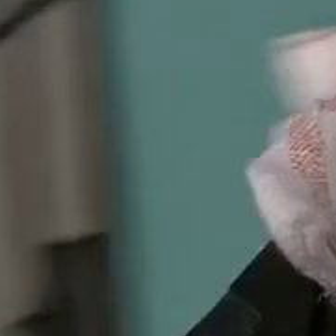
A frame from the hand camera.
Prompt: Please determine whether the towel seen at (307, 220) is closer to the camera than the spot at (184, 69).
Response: yes

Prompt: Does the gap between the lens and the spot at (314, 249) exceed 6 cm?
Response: yes

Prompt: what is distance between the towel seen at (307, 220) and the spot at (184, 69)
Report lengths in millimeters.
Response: It comes to 484 mm.

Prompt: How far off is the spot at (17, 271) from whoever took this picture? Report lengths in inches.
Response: Looks like 87.8 in.

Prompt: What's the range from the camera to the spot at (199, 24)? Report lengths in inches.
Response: Roughly 22.0 in.

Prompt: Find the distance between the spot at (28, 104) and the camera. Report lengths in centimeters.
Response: 225.2 cm.

